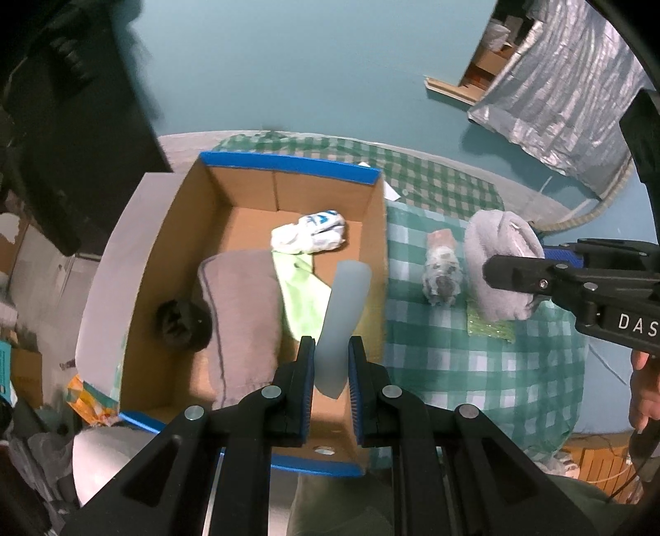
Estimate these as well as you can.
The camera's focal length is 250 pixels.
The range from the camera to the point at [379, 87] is 606 mm.
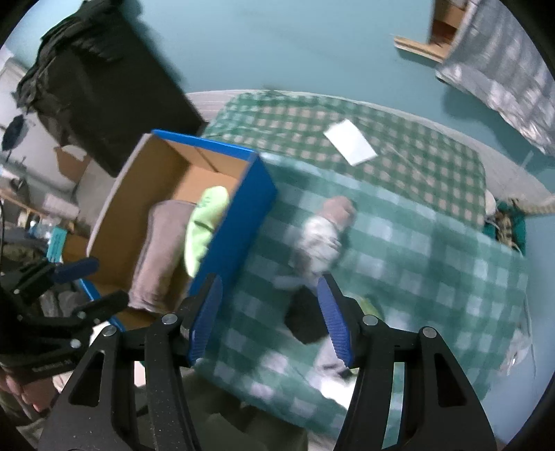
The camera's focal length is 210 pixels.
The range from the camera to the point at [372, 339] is 64 mm.
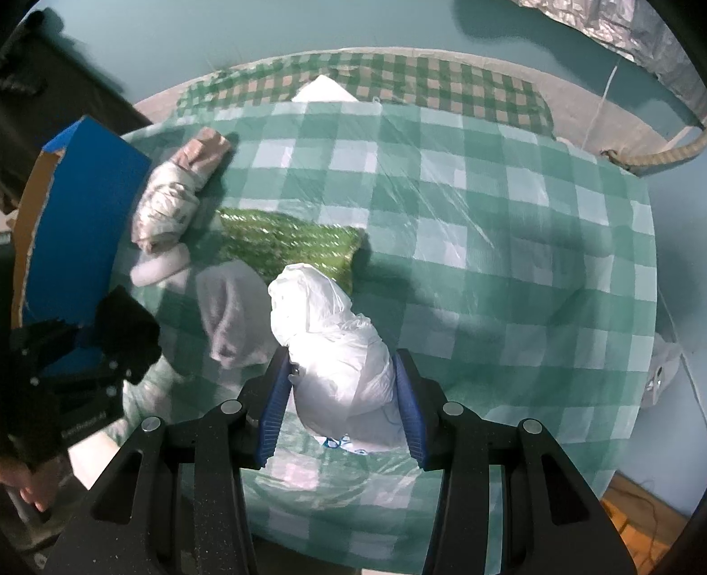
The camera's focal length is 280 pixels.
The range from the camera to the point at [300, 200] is 195 mm.
